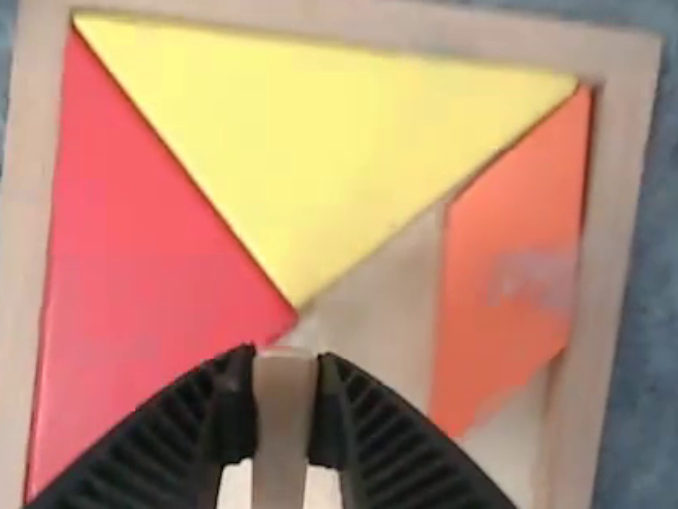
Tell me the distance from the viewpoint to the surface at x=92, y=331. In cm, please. 14.2 centimetres
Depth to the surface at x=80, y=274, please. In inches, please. 5.6 inches
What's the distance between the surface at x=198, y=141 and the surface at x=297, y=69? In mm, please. 23 millimetres
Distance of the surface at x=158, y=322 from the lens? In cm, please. 14.2 centimetres
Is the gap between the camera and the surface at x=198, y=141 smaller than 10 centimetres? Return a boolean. False
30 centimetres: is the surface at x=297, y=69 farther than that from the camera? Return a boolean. False
